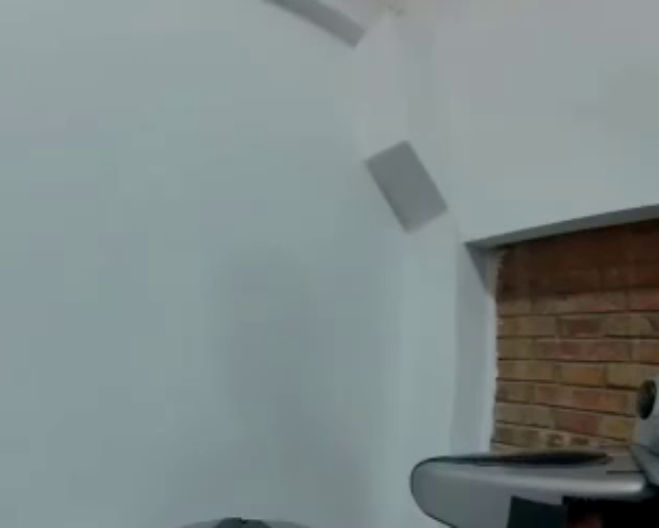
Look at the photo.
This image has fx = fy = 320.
**Question:** How far away does the point at [18, 270] sit from the point where this was shot?
**Answer:** Its depth is about 349 millimetres.

**Question:** Need depth of the point at [168, 346] from the camera.
**Answer:** Looks like 479 millimetres.

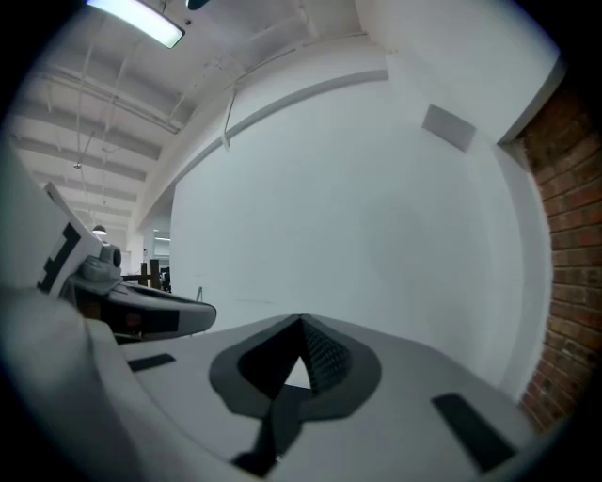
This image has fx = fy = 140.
**Question:** How far away does the point at [400, 260] sit from the point where this was shot?
**Answer:** Its depth is about 454 millimetres.

**Question:** Need depth of the point at [291, 255] from the camera.
**Answer:** Looks like 623 millimetres.

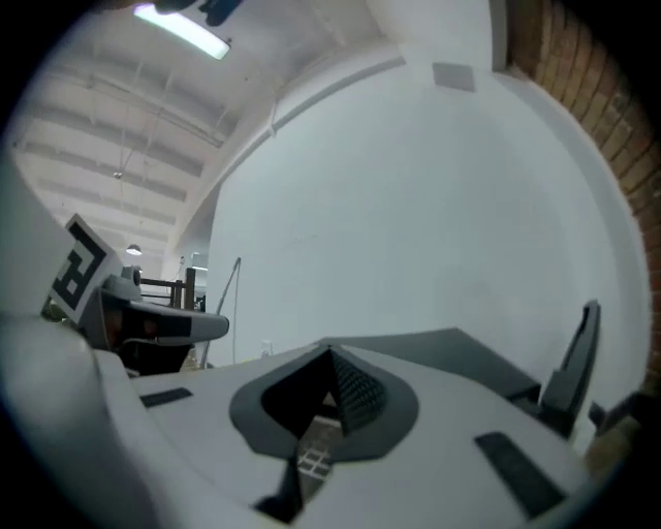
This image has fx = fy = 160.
**Question:** How far away does the point at [243, 185] sit from the point where this was shot?
**Answer:** Its depth is about 1191 millimetres.

**Question:** Need depth of the point at [263, 138] from the camera.
**Answer:** Looks like 1158 millimetres.

